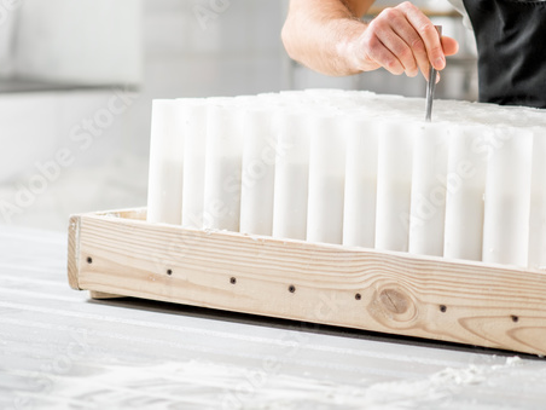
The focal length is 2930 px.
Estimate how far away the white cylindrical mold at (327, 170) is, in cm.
346.0
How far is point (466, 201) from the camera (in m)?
3.367
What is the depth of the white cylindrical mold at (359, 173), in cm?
343.8
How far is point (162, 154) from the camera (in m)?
3.590
